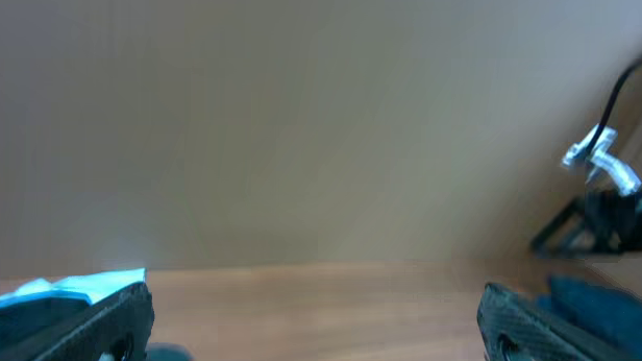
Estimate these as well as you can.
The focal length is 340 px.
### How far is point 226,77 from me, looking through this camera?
Around 52 cm

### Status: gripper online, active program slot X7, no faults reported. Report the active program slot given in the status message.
The active program slot is X7.

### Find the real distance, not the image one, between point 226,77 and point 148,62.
Around 11 cm

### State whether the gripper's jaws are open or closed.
The gripper's jaws are wide open.

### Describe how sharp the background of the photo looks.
The background is soft and blurry.

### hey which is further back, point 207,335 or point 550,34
Point 550,34

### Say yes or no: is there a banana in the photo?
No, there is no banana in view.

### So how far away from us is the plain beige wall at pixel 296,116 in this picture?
Around 59 cm

